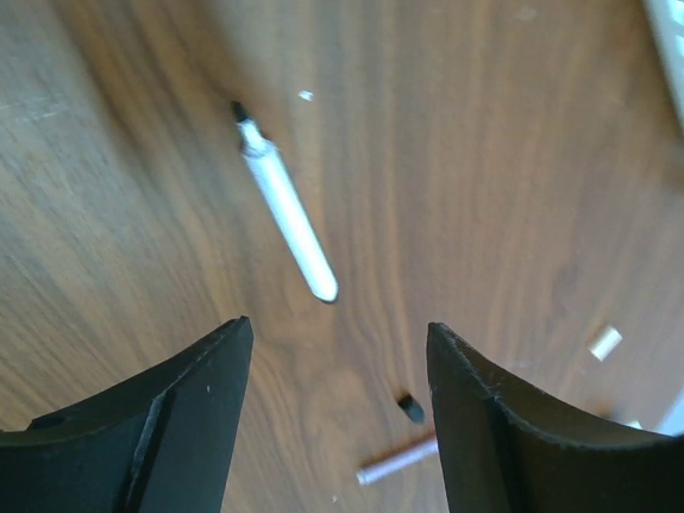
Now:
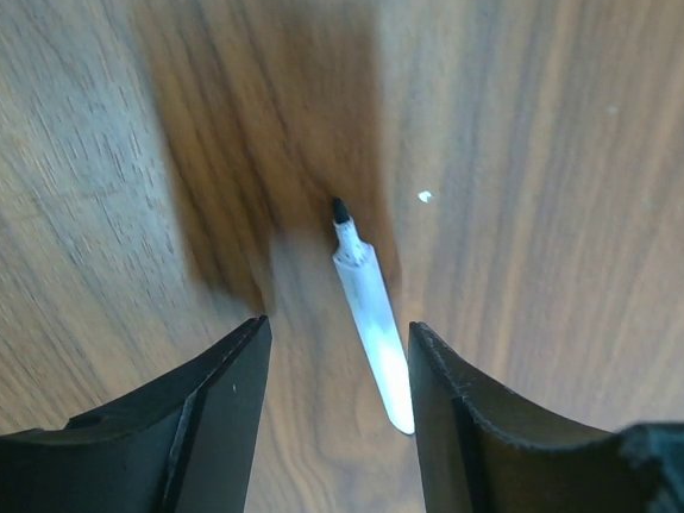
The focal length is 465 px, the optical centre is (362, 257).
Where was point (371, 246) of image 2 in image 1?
[272, 142]
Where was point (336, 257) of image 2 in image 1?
[244, 153]
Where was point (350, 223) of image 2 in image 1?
[250, 122]
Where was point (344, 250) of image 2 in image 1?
[249, 145]
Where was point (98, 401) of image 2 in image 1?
[61, 312]
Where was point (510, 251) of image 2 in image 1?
[383, 136]
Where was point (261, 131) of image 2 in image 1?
[165, 51]
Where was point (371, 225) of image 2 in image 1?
[268, 123]
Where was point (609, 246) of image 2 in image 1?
[458, 125]
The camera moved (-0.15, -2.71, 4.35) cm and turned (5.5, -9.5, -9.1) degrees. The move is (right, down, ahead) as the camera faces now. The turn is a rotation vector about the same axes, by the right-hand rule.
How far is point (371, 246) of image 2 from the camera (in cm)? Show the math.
In image 1: (272, 142)
Lens distortion: small
Corrected for the turn = (272, 142) rotated by (-5.5, 9.5, 9.1) degrees = (366, 183)
Disparity in y = 183 - 246 = -63 px
Pixels from centre = 183 - 257 = -74 px
Depth = (focal length × move down - pixels from centre × move ahead) / disparity = (465 × (-2.71) - (-74) × 4.35) / (-63) = (-1260.15 - (-321.9)) / (-63) = -938.25 / (-63) = 14.9 cm
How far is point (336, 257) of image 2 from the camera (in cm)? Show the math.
In image 1: (244, 153)
Lens distortion: small
Corrected for the turn = (244, 153) rotated by (-5.5, 9.5, 9.1) degrees = (338, 190)
Disparity in y = 190 - 257 = -67 px
Pixels from centre = 190 - 257 = -67 px
Depth = (focal length × move down - pixels from centre × move ahead) / disparity = (465 × (-2.71) - (-67) × 4.35) / (-67) = (-1260.15 - (-291.45)) / (-67) = -968.7 / (-67) = 14.5 cm
